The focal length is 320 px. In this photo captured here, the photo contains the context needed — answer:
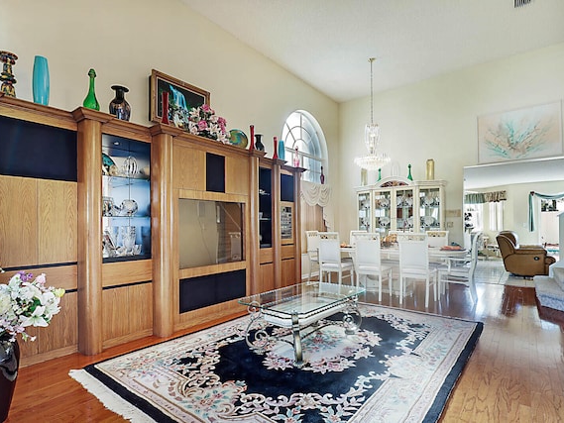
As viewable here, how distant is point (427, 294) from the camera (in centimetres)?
412

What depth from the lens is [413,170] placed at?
653cm

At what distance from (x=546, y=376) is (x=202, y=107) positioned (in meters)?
4.00

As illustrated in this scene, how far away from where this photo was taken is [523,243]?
8689 millimetres

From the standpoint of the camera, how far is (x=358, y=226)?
6944 millimetres

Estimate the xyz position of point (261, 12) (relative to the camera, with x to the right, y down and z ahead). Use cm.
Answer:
(-27, -266, 430)

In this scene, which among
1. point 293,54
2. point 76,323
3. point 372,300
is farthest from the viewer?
point 293,54

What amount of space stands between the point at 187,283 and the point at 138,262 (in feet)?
1.91

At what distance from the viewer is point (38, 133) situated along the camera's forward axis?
2658 mm

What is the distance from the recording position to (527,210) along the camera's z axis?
8.46m

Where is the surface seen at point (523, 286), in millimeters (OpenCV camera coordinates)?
(4077, 1269, 5351)

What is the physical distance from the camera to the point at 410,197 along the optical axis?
6.25 meters

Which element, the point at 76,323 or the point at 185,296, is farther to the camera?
the point at 185,296

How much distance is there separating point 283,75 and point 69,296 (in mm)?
4875

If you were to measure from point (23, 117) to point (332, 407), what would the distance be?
307 centimetres

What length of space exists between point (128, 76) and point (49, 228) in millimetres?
1896

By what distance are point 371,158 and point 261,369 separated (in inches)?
162

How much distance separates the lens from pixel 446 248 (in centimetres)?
442

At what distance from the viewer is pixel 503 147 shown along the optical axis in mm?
5704

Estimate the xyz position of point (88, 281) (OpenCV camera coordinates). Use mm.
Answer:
(-1622, 591, 2734)

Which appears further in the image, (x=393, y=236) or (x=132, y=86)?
(x=393, y=236)

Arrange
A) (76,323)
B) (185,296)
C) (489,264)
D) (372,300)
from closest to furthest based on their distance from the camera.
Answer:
(76,323) < (185,296) < (372,300) < (489,264)

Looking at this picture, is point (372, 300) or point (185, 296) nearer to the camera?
point (185, 296)
